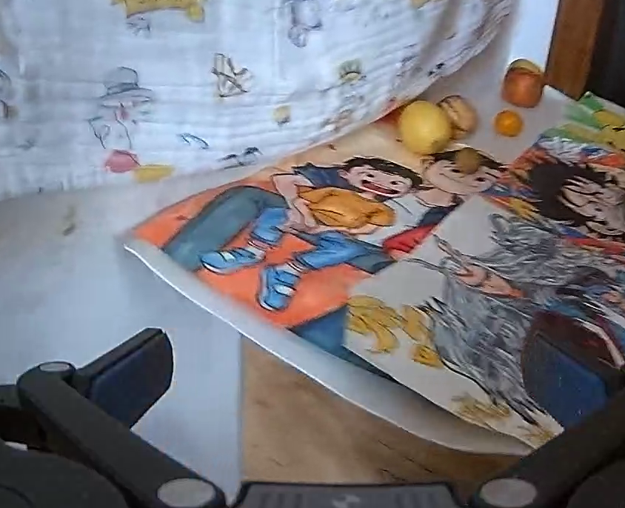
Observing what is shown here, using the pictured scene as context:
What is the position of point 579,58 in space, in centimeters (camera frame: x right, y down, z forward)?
(43.8, -31.4, 78.3)

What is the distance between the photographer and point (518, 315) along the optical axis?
13.28 inches

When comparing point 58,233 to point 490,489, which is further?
point 58,233

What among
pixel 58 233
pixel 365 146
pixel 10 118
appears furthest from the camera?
pixel 365 146

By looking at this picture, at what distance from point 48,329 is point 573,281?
0.38 meters

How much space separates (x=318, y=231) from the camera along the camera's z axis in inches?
15.84

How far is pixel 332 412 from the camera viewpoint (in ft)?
1.69

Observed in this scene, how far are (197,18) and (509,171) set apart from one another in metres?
0.37

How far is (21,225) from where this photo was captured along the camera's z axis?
0.30 meters

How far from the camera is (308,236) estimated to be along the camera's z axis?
0.40 m

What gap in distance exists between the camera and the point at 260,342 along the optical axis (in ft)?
1.02

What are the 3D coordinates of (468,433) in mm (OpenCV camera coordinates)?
(75, 89, 252)

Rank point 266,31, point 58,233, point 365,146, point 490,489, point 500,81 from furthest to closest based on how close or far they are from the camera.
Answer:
point 500,81 > point 365,146 > point 266,31 > point 58,233 > point 490,489

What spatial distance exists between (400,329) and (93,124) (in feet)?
0.69

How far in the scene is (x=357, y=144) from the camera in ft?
1.78

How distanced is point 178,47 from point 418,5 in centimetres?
27.6

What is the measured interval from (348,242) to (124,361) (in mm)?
294

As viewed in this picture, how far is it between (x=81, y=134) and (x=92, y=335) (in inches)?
6.27

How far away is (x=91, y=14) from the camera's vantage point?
254 mm

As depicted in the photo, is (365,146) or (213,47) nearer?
(213,47)

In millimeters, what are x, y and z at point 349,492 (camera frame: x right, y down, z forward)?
(4, 30, 64)

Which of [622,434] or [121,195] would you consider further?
[121,195]

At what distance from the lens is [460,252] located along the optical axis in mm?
404
